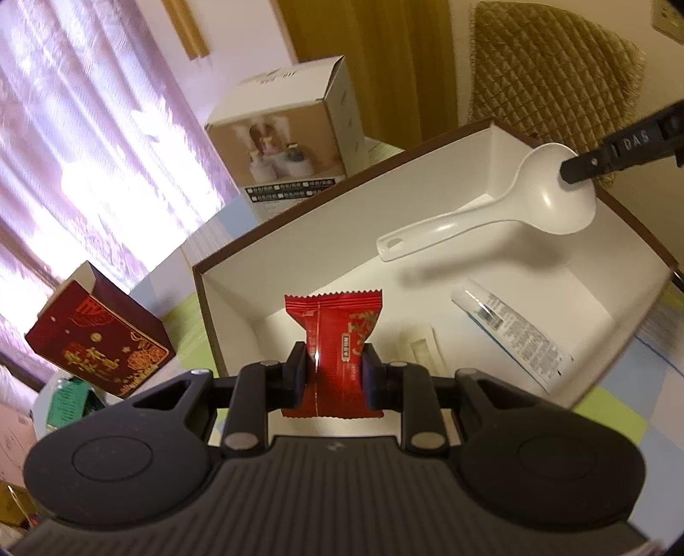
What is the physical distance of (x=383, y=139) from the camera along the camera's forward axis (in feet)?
2.244

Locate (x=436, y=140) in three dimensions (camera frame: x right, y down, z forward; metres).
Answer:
(0.099, -0.129, 0.283)

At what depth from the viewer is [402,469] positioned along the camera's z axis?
0.051m

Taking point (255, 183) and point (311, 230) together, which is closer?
point (311, 230)

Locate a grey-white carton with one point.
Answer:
[290, 132]

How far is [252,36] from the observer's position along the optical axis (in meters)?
0.461

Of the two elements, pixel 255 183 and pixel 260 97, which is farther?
pixel 255 183

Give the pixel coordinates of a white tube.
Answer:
(513, 329)

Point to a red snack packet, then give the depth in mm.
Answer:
[336, 329], 143 mm

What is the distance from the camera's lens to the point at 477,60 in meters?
0.595

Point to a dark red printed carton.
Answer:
[102,342]

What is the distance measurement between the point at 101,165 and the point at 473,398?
1.336 metres

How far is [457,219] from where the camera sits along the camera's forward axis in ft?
0.727

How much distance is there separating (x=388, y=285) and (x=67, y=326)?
342mm

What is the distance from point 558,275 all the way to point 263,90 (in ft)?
1.241

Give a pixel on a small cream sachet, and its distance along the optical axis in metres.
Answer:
(421, 353), 0.265 metres

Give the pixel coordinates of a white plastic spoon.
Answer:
(483, 220)

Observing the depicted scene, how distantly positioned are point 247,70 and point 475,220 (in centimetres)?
60.5

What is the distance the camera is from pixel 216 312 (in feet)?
0.832

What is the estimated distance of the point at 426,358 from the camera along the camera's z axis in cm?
26.1

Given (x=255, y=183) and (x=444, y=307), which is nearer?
(x=444, y=307)

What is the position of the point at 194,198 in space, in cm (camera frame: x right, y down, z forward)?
(-63.5, -33.3, 131.6)

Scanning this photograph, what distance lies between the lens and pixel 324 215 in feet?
0.939
